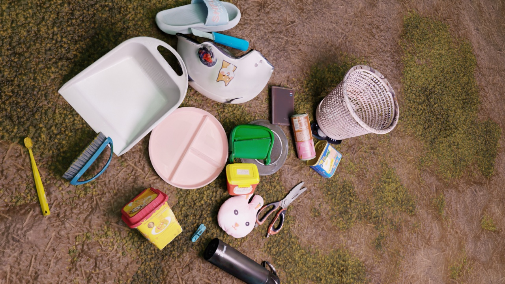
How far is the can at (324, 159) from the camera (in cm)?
121.3
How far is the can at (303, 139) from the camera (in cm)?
117.0
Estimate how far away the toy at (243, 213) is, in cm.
106.9
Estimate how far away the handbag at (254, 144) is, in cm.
106.8
